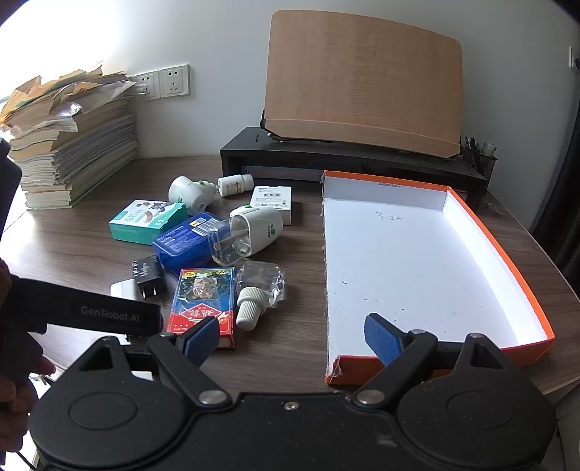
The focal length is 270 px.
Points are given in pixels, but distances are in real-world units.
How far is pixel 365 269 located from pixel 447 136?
1.180ft

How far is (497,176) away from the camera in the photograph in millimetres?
586

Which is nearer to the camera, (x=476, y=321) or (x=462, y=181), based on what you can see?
(x=476, y=321)

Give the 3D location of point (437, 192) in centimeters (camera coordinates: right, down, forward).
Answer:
(25.9, -10.9, 41.9)

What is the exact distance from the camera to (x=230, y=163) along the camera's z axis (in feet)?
1.469

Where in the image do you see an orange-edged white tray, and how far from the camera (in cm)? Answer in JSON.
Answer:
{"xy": [417, 261], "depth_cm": 32.0}

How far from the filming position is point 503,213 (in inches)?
18.27

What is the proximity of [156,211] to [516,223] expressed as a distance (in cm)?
68.6

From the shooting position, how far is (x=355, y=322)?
0.246 metres

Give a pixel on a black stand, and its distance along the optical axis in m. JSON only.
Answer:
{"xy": [344, 156], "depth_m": 0.416}

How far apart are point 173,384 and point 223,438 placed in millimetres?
28

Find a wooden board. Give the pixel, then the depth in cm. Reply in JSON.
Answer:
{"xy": [363, 80], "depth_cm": 41.3}

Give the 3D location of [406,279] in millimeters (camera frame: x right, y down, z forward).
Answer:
(135, 30, 295)

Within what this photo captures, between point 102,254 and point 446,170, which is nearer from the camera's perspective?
point 102,254

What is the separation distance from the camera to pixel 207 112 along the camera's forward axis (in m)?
0.583

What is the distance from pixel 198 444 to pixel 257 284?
0.682 ft

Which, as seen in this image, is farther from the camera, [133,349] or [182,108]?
[182,108]

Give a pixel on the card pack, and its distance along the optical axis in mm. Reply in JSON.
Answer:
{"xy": [203, 297], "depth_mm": 242}

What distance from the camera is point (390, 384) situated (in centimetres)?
6.0

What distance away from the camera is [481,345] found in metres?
0.074

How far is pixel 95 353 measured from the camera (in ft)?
0.220
